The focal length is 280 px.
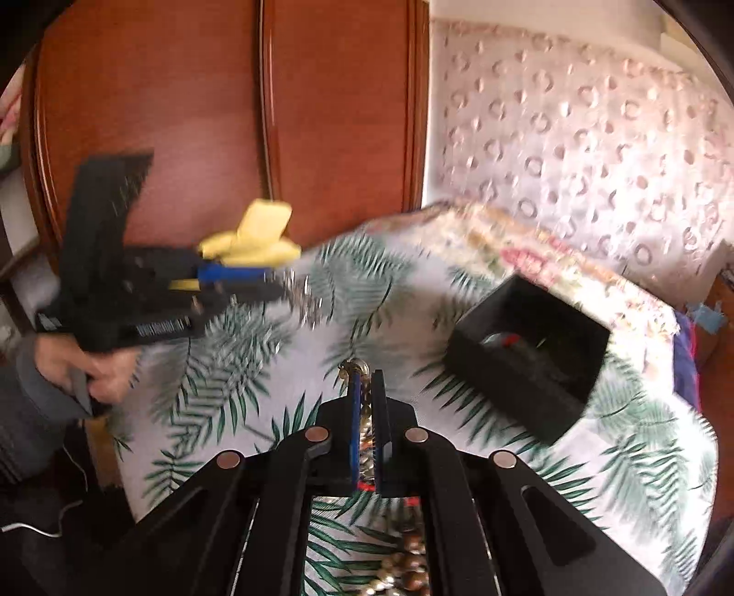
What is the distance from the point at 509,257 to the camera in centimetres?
98.2

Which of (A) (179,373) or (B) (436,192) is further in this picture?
(B) (436,192)

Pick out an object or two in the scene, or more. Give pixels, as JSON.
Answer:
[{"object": "pearl strand", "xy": [364, 426]}]

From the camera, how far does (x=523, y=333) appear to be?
0.904 feet

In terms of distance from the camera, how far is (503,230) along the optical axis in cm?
116.2

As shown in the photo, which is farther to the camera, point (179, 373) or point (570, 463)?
point (179, 373)

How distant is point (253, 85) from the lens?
597 mm

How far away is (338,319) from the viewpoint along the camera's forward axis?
30.8 cm

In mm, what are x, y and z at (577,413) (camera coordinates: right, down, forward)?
(147, 72, 146)

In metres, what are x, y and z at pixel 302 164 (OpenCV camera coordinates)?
(-0.213, -0.487, 0.846)

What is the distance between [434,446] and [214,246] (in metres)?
0.600

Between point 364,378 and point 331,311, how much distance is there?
0.208 meters

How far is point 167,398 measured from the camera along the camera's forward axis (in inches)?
8.67

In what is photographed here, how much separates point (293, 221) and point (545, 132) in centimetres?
171.4

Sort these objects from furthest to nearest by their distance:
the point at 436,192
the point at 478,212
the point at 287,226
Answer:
the point at 436,192 → the point at 478,212 → the point at 287,226

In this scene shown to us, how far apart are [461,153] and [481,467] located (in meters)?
2.281

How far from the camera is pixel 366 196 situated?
3.719ft

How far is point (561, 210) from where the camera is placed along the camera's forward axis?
150.8 cm
